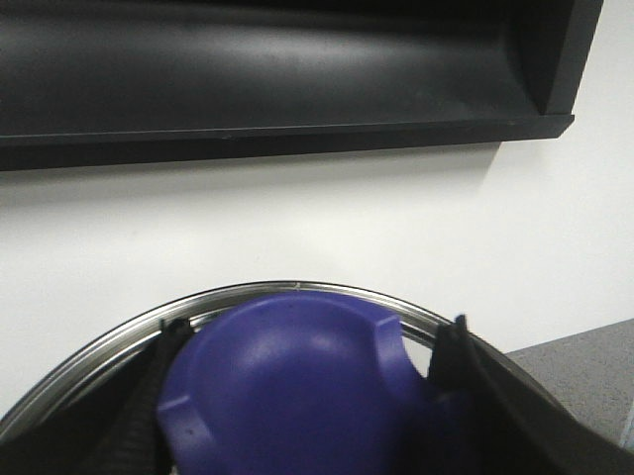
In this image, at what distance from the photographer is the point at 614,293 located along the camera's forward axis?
0.684 meters

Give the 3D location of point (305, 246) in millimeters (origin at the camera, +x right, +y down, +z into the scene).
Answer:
(-12, 30, 465)

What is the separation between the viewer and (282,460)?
0.084 meters

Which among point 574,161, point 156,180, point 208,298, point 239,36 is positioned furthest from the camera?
point 574,161

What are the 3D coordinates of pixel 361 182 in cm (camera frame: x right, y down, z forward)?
(4.1, -3.2, 46.6)

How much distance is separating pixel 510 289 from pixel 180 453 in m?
0.582

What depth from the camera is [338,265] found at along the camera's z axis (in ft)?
1.598

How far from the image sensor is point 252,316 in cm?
10.1

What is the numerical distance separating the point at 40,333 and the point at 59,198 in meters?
0.115

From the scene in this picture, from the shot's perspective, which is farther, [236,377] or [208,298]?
[208,298]

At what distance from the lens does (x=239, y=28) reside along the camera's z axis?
0.353 metres

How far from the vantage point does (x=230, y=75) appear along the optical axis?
1.132 ft

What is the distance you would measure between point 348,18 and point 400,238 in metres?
0.225

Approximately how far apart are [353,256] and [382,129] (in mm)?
157

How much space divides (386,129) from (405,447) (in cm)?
31.4

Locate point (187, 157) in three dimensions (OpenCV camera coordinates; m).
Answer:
(-0.088, -0.039, 0.329)

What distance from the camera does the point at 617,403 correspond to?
55.8 cm

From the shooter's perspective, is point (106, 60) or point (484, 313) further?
point (484, 313)

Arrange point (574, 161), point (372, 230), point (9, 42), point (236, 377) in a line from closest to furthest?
point (236, 377) < point (9, 42) < point (372, 230) < point (574, 161)

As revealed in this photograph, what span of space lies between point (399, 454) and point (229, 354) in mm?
36

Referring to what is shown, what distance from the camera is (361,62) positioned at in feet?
1.282

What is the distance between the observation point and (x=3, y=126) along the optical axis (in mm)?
284
